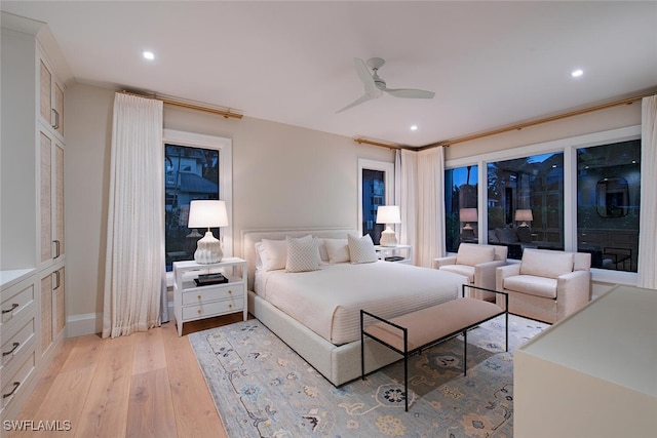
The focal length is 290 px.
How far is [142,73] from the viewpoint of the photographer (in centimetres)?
287

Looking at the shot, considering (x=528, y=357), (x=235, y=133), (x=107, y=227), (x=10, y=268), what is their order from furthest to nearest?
1. (x=235, y=133)
2. (x=107, y=227)
3. (x=10, y=268)
4. (x=528, y=357)

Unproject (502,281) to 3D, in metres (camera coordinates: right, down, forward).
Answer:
(2.32, 0.84, 3.81)

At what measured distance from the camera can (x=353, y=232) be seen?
15.8 ft

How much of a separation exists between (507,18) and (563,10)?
344 mm

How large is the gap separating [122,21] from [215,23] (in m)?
0.68

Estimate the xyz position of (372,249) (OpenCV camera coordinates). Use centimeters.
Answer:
(63, 45, 415)

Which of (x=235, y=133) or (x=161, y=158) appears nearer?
(x=161, y=158)

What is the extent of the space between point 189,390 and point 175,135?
9.27ft

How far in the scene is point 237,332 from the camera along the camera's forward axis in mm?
3150

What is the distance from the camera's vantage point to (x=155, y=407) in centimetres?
194

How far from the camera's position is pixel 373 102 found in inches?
141

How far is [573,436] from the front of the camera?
603 millimetres

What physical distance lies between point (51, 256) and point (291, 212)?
2717mm

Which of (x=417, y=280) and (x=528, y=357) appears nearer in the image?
(x=528, y=357)

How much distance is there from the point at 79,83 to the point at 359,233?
4.15 meters

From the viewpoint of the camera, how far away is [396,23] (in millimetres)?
2131

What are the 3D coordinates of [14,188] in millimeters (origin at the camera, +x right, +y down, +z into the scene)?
(-2419, -238, 2203)

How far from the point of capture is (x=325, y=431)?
1.72 meters

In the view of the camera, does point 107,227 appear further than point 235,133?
No

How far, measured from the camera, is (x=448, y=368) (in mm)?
2391

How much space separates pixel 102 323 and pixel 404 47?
413 cm

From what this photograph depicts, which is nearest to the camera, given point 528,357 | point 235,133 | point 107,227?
point 528,357
